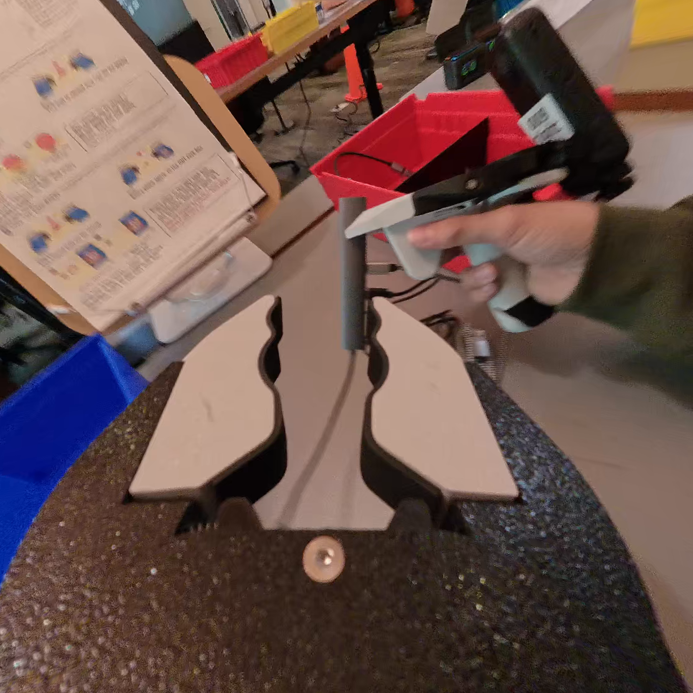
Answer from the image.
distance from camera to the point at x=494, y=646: 4.5 cm
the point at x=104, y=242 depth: 39.3 cm
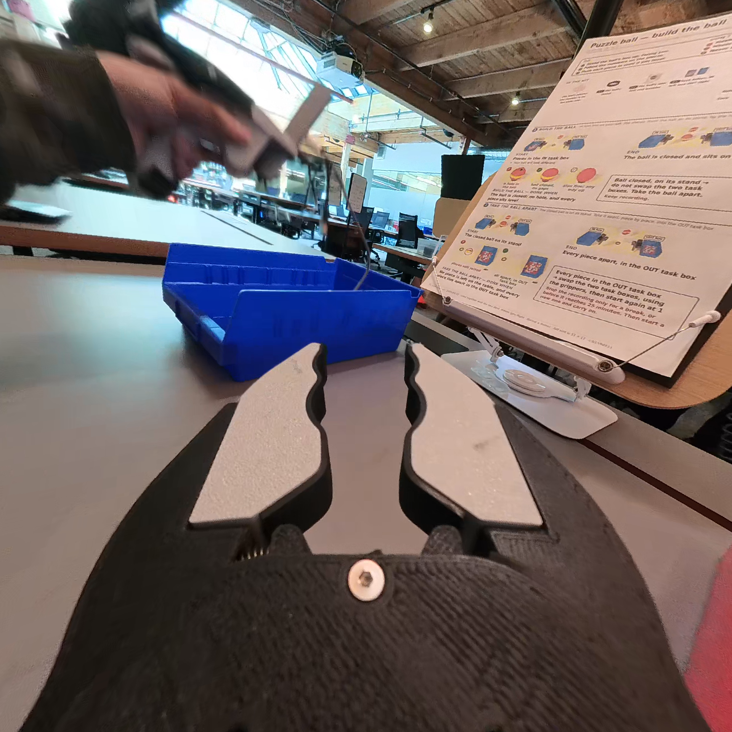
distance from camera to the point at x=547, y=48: 428.9 cm
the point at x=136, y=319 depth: 40.9 cm
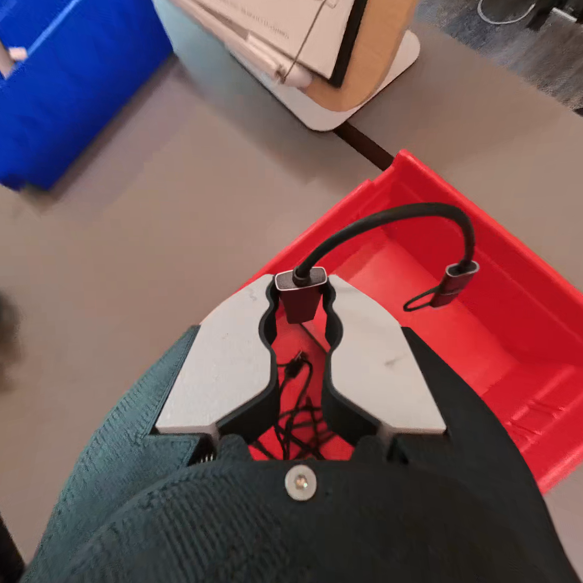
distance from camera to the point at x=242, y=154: 34.2 cm
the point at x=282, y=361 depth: 28.6 cm
